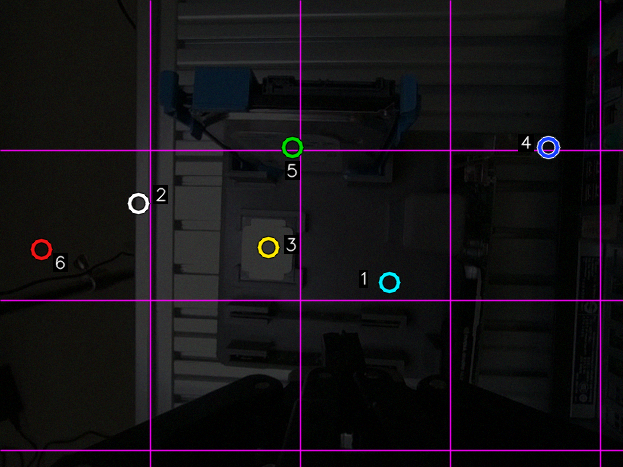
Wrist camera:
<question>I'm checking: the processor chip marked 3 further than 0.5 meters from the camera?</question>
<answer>No</answer>
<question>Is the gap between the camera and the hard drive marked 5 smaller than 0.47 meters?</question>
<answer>Yes</answer>
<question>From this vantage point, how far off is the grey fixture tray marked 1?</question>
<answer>About 0.321 meters</answer>
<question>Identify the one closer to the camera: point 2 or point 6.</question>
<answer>Point 2</answer>
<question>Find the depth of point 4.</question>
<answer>About 0.312 meters</answer>
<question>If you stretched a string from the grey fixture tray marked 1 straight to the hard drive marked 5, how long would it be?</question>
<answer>About 0.149 meters</answer>
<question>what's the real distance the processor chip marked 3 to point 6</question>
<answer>About 1.269 meters</answer>
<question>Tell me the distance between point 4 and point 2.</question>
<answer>About 0.355 meters</answer>
